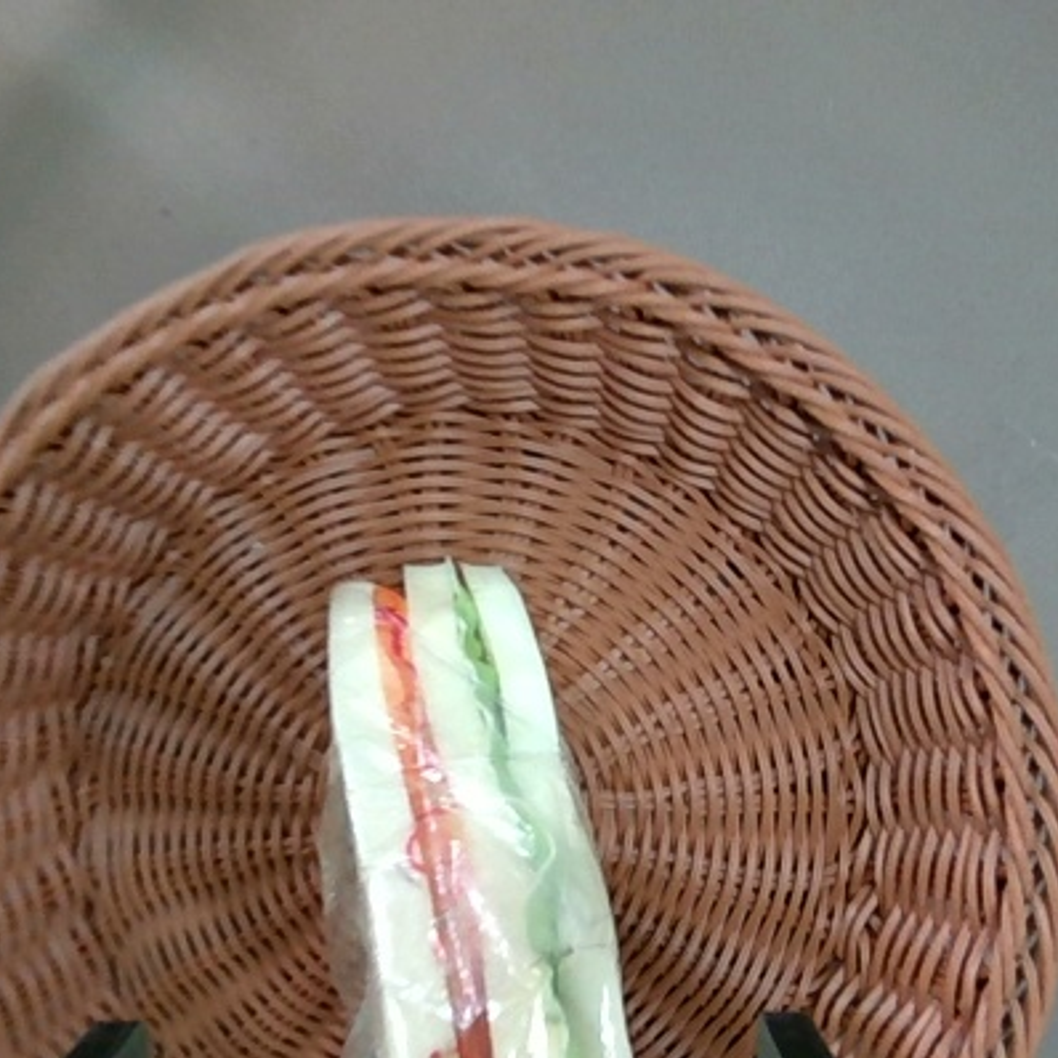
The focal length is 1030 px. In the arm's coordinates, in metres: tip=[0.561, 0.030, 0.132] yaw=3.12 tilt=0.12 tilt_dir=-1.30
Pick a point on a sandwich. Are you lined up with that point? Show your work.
Sandwich: pixel (463, 905)
Going straight down, the gripper lands at: (467, 910)
Error right in the picture ≈ -0.001 m
Error up in the picture ≈ 0.000 m
Picture right, in the arm's axes = (cos(yaw), sin(yaw)) = (cos(3.12), sin(3.12)) = (-1.000, 0.022)
Picture up, in the arm's axes = (-sin(yaw), cos(yaw)) = (-0.022, -1.000)
Move = error right × picture right + error up × picture up = -0.001 × (-1.000, 0.022) + 0.000 × (-0.022, -1.000) = (0.001, 0.000) m
New position = tip + move = (0.561, 0.030) + (0.001, 0.000) = (0.562, 0.030) m
Length of the move = √(0.001² + 0.000²) = 0.001 m
Lined up (within 0.02 m)? 0.001 < 0.02, so yes
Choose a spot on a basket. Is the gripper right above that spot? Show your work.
Basket: pixel (809, 639)
Going straight down, the gripper lands at: (467, 910)
Error right in the picture ≈ 0.087 m
Error up in the picture ≈ 0.048 m
Picture right, in the arm's axes = (cos(yaw), sin(yaw)) = (cos(3.12), sin(3.12)) = (-1.000, 0.022)
Picture up, in the arm's axes = (-sin(yaw), cos(yaw)) = (-0.022, -1.000)
Move = error right × picture right + error up × picture up = 0.087 × (-1.000, 0.022) + 0.048 × (-0.022, -1.000) = (-0.088, -0.046) m
New position = tip + move = (0.561, 0.030) + (-0.088, -0.046) = (0.473, -0.016) m
Length of the move = √((-0.088)² + (-0.046)²) = 0.099 m
Lined up (within 0.02 m)? 0.099 ≥ 0.02, so no
